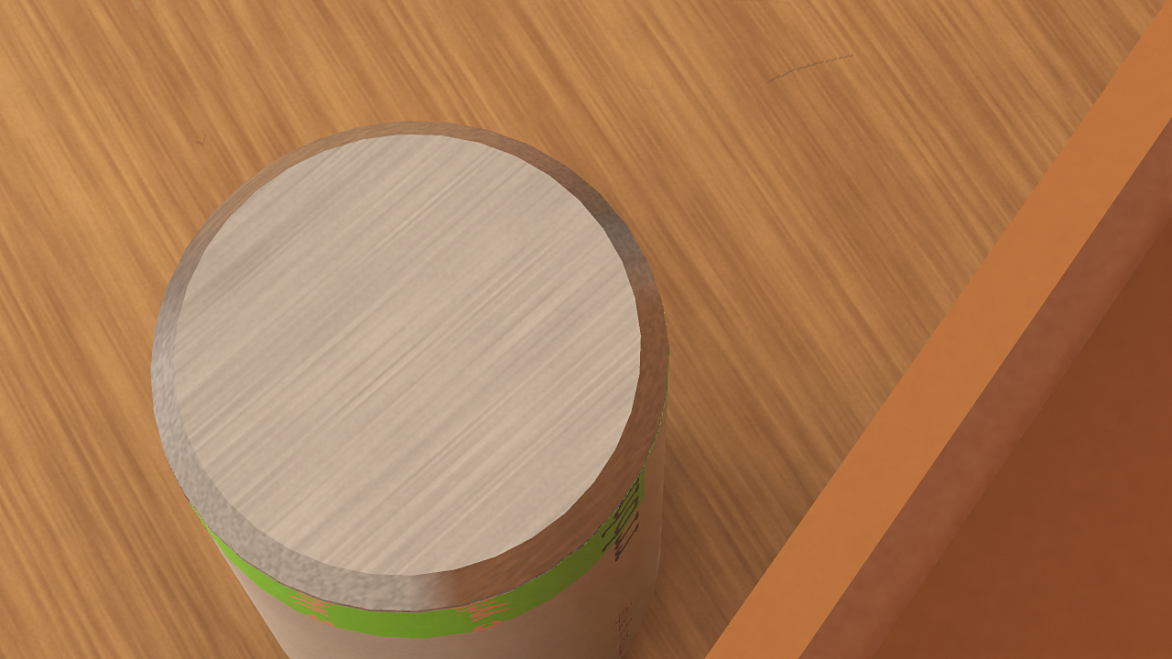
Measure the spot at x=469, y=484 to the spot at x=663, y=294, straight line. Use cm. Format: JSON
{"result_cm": 13.3}
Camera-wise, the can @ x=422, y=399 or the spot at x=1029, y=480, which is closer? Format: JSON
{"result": "can @ x=422, y=399"}
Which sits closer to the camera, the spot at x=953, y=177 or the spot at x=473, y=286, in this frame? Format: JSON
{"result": "spot at x=473, y=286"}
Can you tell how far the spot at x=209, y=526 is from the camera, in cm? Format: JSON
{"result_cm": 33.4}
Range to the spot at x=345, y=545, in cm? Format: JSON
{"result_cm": 32.9}
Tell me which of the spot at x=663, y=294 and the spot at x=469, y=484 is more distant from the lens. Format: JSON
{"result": "spot at x=663, y=294"}
